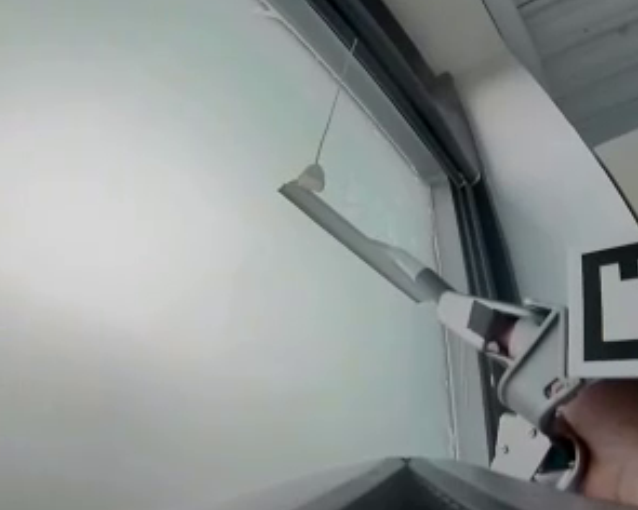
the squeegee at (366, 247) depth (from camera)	32.5 cm
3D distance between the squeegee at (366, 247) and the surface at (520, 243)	39.5 cm
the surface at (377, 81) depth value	51.2 cm
